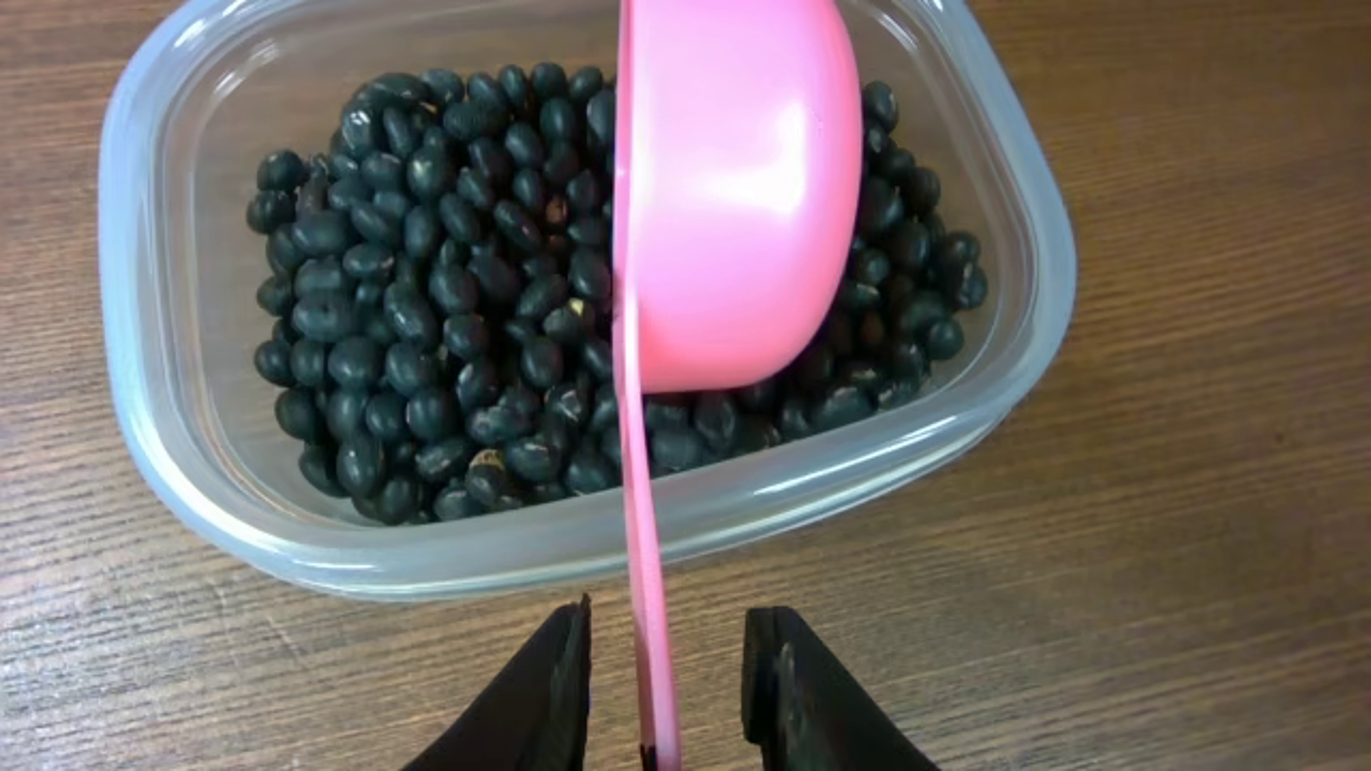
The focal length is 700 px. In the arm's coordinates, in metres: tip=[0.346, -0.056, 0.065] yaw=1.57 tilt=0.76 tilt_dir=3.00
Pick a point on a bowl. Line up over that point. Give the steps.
Bowl: pixel (240, 78)
Spot straight below the gripper: (635, 628)
Gap right in the image ~ -0.080 m
Gap up in the image ~ 0.095 m
Image right, in the arm's axes = (cos(yaw), sin(yaw)) = (cos(1.57), sin(1.57)) = (0.001, 1.000)
Image up, in the arm's axes = (-sin(yaw), cos(yaw)) = (-1.000, 0.001)
Move = gap right * image right + gap up * image up = -0.080 * (0.001, 1.000) + 0.095 * (-1.000, 0.001) = (-0.095, -0.080) m
Target = tip + move = (0.346, -0.056) + (-0.095, -0.080) = (0.251, -0.136) m
Distance to move = sqrt((-0.095)**2 + (-0.080)**2) = 0.124 m
Lined up before moving (within 0.02 m)? 0.124 >= 0.02, so no
